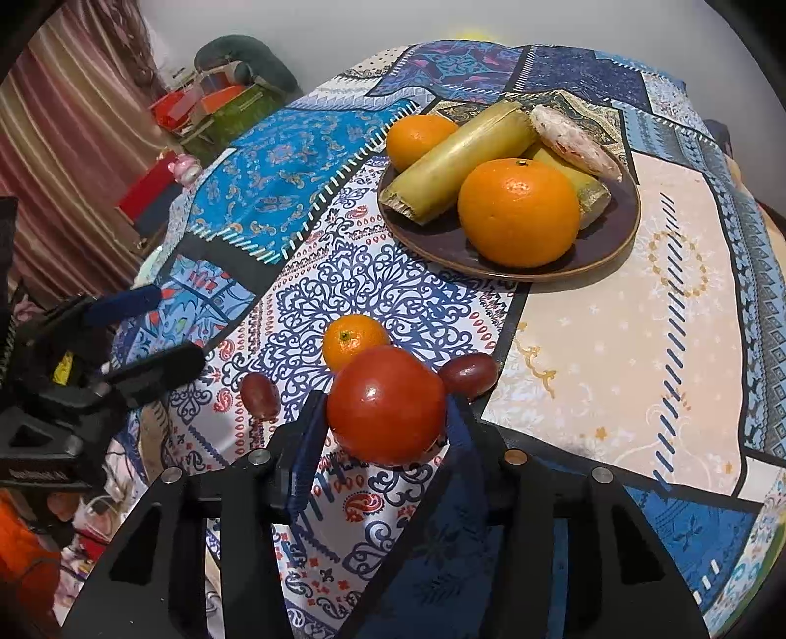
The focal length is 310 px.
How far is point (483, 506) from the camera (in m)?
0.064
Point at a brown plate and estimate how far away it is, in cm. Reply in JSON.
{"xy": [609, 246], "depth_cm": 13.2}
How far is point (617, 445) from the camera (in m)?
0.100
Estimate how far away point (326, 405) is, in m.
0.112
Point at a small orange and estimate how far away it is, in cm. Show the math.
Position in the image: (355, 339)
Edges: (322, 353), (378, 322)
Apparent span = sqrt((378 - 322)^2 + (353 - 322)^2) = 64 px
True span ≈ 3.1 cm
Depth = focal length * true span / apparent span = 310 * 3.1 / 64 = 15.0 cm
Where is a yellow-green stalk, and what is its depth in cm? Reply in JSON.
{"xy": [457, 160], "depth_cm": 15.5}
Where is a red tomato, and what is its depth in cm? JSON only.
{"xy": [387, 404], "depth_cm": 10.0}
